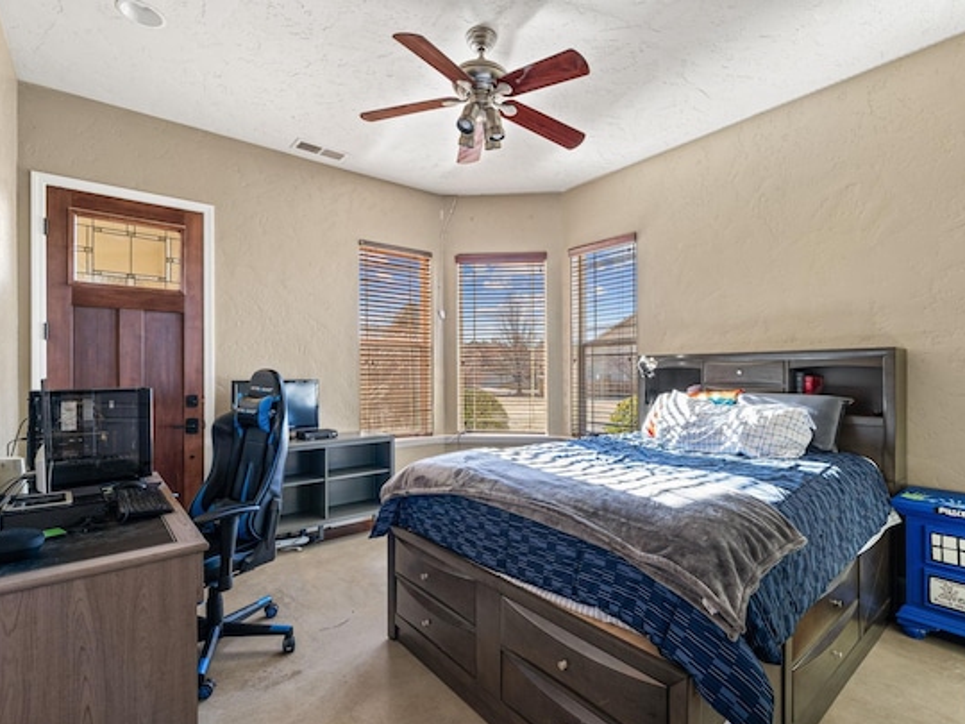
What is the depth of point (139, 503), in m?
1.91
